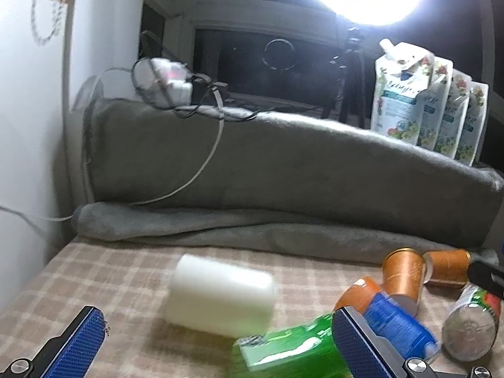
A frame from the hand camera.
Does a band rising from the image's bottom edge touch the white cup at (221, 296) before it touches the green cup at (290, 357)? no
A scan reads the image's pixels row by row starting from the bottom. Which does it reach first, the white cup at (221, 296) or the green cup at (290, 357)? the green cup
